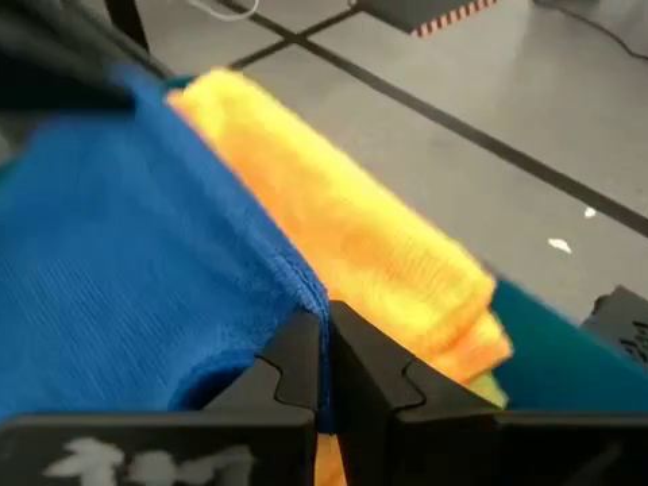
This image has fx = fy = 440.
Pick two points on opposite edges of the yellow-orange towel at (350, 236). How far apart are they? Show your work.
Actual size ≈ 14.9 cm
Endpoints: (172, 95), (505, 359)
Size in pixels = √((505 − 172)² + (359 − 95)²) = 425 px
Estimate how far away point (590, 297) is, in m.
1.192
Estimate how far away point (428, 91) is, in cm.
177.2
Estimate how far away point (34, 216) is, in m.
0.148
